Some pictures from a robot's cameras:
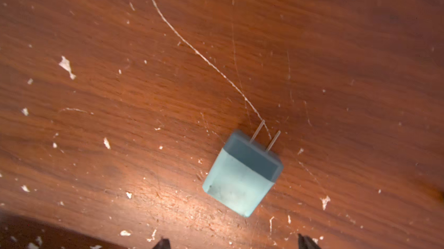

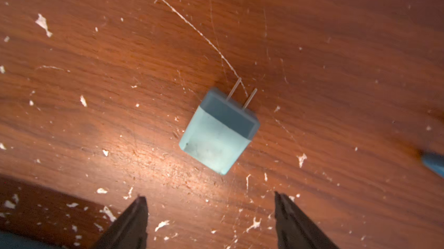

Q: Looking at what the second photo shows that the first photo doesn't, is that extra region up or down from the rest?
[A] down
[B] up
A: [A] down
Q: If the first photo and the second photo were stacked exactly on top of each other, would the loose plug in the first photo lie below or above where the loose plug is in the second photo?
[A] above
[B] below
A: [B] below
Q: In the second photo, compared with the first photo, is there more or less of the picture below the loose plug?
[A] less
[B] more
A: [B] more
